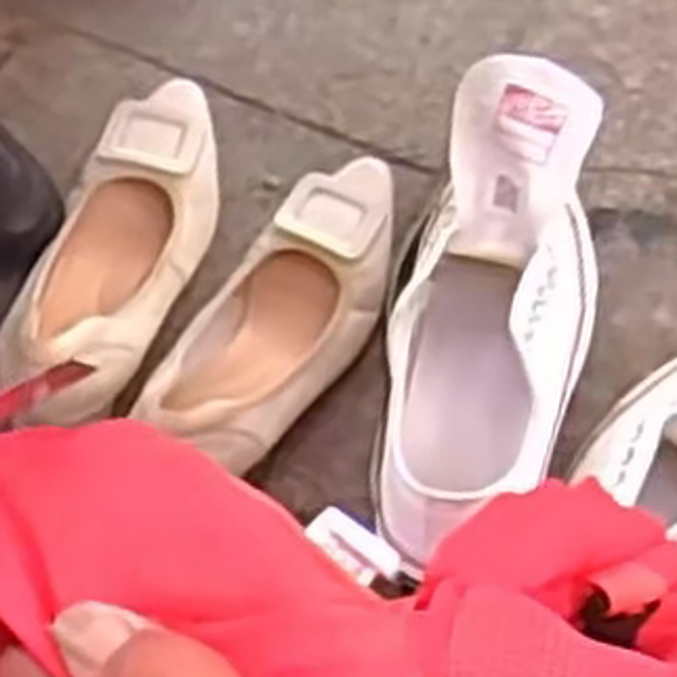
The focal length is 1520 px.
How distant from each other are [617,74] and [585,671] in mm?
682

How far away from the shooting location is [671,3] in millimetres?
997

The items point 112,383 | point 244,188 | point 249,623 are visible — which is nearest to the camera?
point 249,623

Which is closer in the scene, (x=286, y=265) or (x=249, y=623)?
(x=249, y=623)

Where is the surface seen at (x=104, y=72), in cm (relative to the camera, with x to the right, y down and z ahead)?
(-14.6, -16.7, 98.2)

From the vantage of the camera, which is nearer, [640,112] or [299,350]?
[299,350]

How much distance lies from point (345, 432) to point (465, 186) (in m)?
0.151

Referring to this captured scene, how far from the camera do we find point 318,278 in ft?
2.841

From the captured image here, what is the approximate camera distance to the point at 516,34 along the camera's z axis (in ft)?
3.243

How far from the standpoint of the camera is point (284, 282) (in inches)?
34.33

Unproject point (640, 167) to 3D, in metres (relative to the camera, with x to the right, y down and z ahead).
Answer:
(0.187, -0.107, 0.933)

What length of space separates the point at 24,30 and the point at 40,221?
6.91 inches

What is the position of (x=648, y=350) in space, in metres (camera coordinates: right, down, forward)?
(0.179, 0.006, 0.863)

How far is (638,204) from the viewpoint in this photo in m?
0.918

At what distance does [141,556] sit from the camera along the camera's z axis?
0.333 meters

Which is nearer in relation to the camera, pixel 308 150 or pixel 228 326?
pixel 228 326

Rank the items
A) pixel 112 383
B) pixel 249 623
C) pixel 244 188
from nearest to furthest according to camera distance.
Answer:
pixel 249 623 < pixel 112 383 < pixel 244 188

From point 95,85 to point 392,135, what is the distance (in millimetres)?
188

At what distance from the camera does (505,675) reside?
1.074ft

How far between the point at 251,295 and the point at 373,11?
239mm

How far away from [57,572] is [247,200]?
1.999 feet

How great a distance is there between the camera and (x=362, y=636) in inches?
12.74

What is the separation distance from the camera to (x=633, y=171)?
3.059ft
